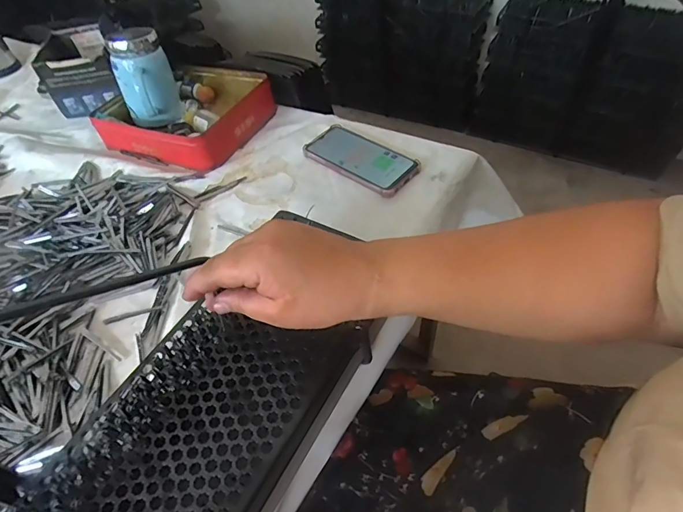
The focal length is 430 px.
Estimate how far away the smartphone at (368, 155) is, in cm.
60.9
